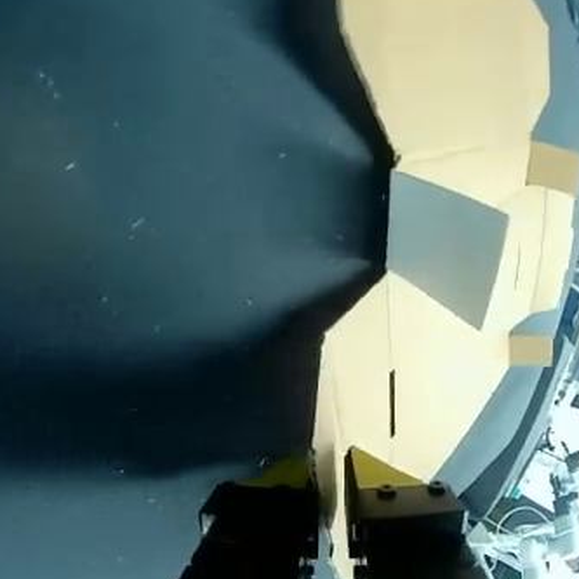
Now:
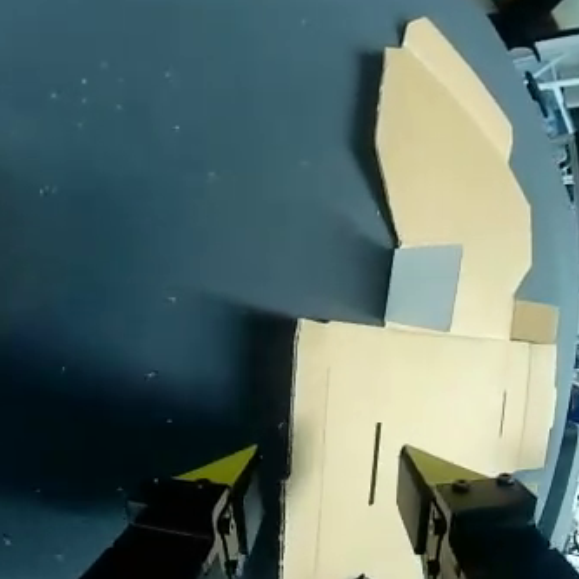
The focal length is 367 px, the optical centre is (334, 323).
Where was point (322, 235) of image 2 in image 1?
[307, 247]
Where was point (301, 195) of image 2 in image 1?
[278, 201]
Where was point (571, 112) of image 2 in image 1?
out of view
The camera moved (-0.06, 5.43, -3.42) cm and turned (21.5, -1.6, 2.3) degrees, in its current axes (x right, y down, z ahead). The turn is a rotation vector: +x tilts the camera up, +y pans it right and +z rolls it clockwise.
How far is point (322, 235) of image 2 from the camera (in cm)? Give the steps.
Same point in image 1: (307, 247)
Lens distortion: small
Without the rotation = (307, 247) rotated by (-21.5, 1.6, -2.3) degrees = (317, 387)
Parallax in y = 387 - 235 = 152 px
Pixels from centre = 387 - 323 = 64 px
Depth = (focal length * move down - pixels from centre * move ahead) / parallax = (367 * 5.43 - 64 * (-3.42)) / 152 = (1992.81 - (-218.88)) / 152 = 2211.69 / 152 = 14.6 cm
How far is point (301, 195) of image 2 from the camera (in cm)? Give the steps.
Same point in image 1: (278, 201)
Lens distortion: too large to triangulate
Depth by eye ≈ 13.6 cm
